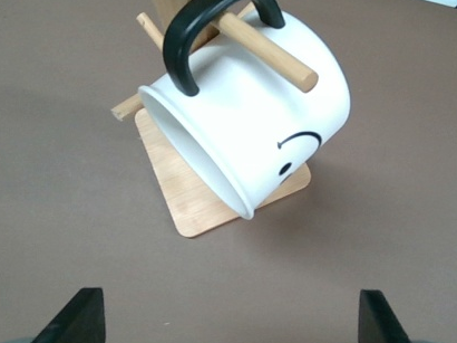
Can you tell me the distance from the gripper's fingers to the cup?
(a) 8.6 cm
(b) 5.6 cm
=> a
